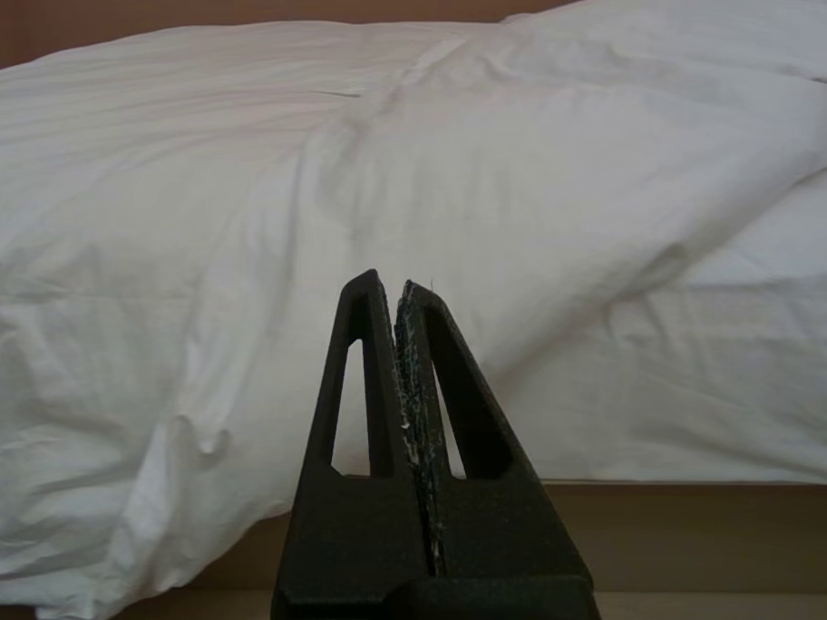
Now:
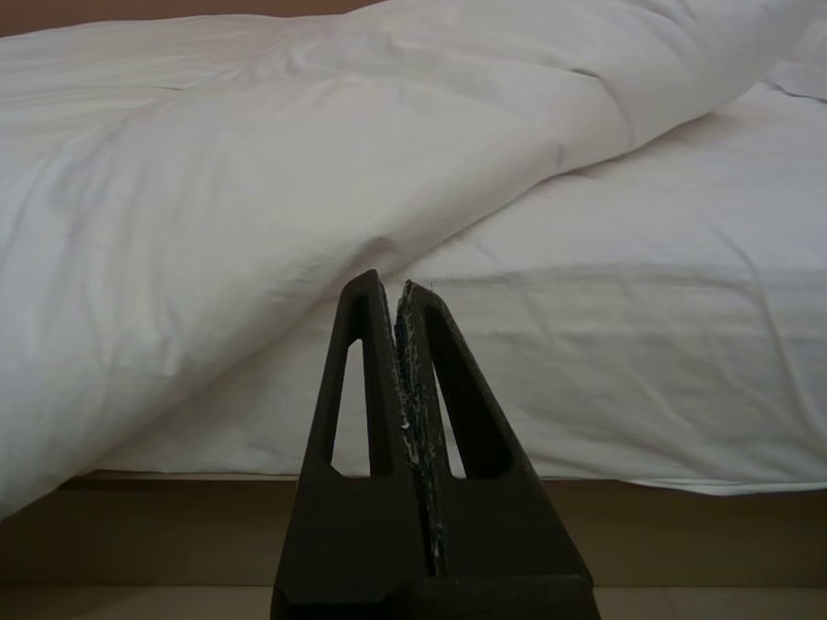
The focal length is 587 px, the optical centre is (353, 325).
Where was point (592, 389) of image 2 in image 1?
out of view
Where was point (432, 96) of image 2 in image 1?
[683, 104]
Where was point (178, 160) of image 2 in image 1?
[452, 164]
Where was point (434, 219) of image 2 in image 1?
[713, 226]
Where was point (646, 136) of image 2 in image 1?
out of view
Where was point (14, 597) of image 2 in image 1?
[183, 603]
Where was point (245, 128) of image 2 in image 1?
[510, 133]
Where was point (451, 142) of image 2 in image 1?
[718, 150]
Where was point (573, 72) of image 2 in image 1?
[814, 81]
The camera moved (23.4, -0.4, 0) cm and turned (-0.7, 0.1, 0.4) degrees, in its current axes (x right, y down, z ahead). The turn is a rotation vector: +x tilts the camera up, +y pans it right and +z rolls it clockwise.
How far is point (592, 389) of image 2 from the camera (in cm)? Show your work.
Same point in image 1: out of view, so can't triangulate
Estimated depth ≈ 53.2 cm
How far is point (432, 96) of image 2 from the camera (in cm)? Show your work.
Same point in image 1: (683, 104)
Lens distortion: small
With the camera's turn undone = (683, 104) rotated by (0.7, -0.1, -0.4) degrees = (682, 94)
Parallax in x = 682 − 432 = 250 px
Pixels from centre = 682 − 353 = 329 px
Depth = (focal length × move right − pixels from centre × move ahead) / parallax = (587 × 23.4 − 329 × 0) / 250 = (13735.8 − 0) / 250 = 13735.8 / 250 = 54.9 cm
